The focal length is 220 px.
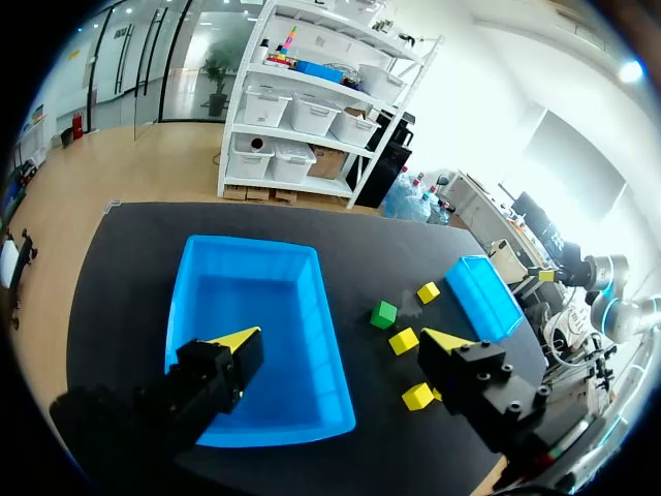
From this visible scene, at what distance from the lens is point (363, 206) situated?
200.9 cm

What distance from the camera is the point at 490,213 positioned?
2546 millimetres

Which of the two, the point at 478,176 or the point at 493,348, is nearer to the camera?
the point at 493,348

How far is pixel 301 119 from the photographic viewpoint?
119.3cm

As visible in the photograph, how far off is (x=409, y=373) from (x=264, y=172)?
148.5cm

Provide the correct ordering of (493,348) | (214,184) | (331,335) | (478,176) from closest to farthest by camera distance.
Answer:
(493,348), (331,335), (214,184), (478,176)

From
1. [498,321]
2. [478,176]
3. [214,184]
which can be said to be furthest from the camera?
[478,176]

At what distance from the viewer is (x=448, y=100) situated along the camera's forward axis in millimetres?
1822

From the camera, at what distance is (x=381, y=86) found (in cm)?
111.2

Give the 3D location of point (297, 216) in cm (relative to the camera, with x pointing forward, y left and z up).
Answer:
(43.5, 8.7, 7.3)

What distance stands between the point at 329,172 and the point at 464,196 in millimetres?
2309

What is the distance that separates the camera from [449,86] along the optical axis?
1.68m

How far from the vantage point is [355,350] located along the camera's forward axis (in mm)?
288

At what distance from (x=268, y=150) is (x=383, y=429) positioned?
154.6cm

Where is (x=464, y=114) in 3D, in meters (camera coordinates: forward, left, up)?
(1.974, -1.540, 1.718)

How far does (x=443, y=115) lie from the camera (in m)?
1.97

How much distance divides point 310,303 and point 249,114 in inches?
51.03

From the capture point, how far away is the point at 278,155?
1328 millimetres

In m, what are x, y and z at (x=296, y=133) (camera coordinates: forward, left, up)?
(1.227, 0.278, 0.759)

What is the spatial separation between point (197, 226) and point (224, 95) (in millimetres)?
2836

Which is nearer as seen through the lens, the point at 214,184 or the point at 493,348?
the point at 493,348

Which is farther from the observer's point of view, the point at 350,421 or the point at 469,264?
the point at 469,264

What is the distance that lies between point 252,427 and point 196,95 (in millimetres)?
3252
